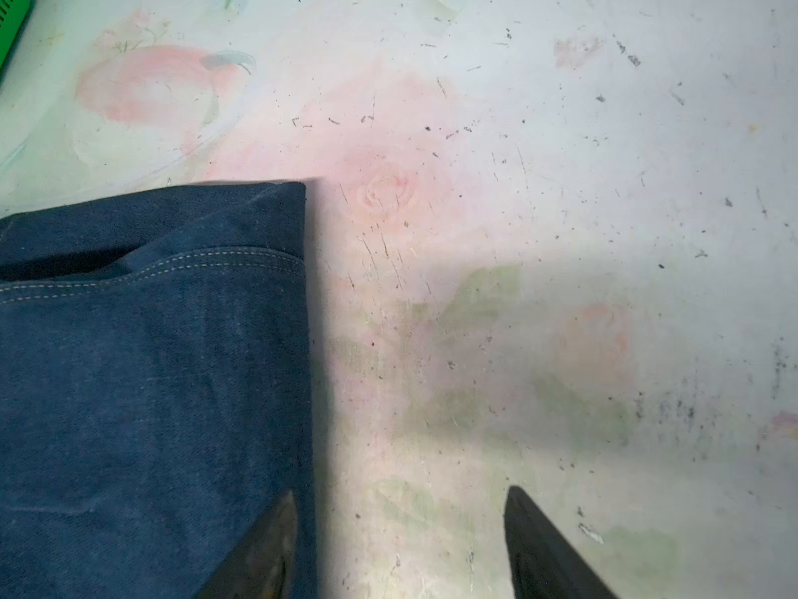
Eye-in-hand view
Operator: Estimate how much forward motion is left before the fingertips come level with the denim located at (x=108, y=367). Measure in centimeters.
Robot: 7.1 cm
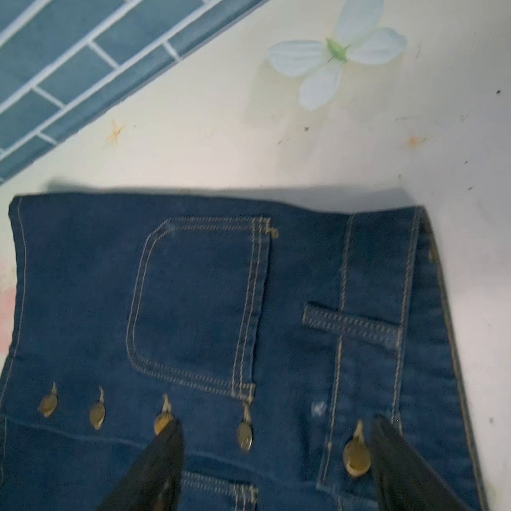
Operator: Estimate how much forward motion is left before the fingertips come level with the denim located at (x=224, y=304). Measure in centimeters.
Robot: 13.4 cm
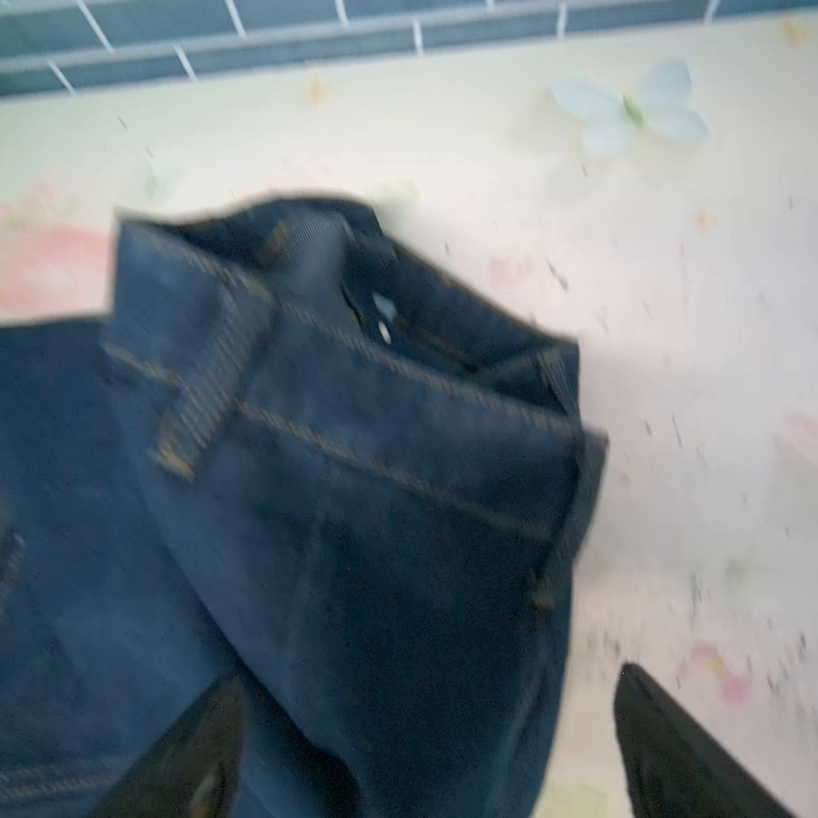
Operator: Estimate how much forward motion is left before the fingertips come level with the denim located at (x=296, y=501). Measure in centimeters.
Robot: 7.2 cm
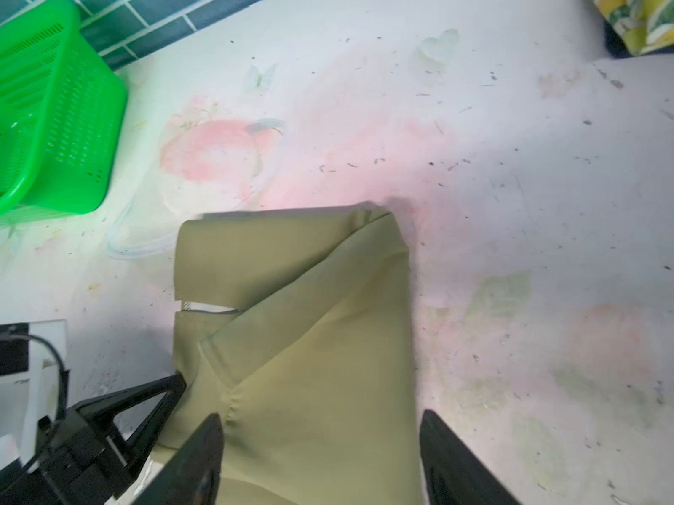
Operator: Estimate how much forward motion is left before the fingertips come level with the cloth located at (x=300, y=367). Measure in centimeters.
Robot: 11.1 cm
